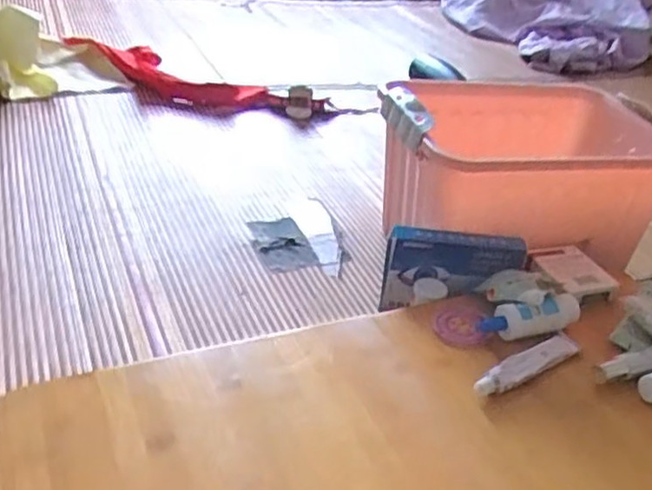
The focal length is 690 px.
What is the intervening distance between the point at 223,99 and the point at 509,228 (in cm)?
63.1

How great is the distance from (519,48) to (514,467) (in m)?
1.441

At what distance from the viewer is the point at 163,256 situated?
29.99 inches

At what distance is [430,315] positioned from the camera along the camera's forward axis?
617 mm

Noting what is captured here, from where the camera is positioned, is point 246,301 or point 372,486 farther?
point 246,301

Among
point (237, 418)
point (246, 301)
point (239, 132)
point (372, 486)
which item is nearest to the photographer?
point (372, 486)

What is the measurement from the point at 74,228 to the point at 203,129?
1.049 ft

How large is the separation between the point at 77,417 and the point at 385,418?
0.698 ft

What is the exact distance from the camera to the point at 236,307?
70.3cm

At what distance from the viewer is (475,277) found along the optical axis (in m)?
0.664

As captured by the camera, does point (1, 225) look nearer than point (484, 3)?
Yes

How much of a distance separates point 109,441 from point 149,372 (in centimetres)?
7.1

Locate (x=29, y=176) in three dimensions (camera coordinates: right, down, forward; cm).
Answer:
(-37.6, -8.6, 93.6)

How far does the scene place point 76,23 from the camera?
162.8 cm

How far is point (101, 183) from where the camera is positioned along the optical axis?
0.914m

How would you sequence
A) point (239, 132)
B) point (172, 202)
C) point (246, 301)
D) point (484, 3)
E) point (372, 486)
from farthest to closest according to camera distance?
point (484, 3), point (239, 132), point (172, 202), point (246, 301), point (372, 486)

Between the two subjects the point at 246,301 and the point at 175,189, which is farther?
the point at 175,189

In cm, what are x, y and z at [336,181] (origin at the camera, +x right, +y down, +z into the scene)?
(1.5, -8.4, 92.0)

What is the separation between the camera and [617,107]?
0.801m

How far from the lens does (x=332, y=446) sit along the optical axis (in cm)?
48.3

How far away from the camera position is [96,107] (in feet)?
3.805

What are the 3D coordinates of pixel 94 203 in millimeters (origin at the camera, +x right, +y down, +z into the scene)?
(-275, -49, 866)

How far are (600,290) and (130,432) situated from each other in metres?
0.431
